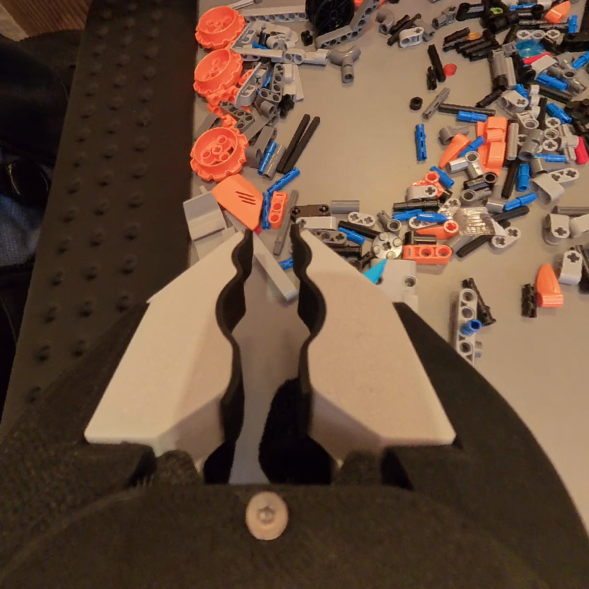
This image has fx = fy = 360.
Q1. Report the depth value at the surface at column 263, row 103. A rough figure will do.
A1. 225 mm.

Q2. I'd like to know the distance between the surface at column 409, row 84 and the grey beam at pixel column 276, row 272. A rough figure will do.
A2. 157 mm.

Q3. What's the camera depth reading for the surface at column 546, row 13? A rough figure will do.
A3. 232 mm.

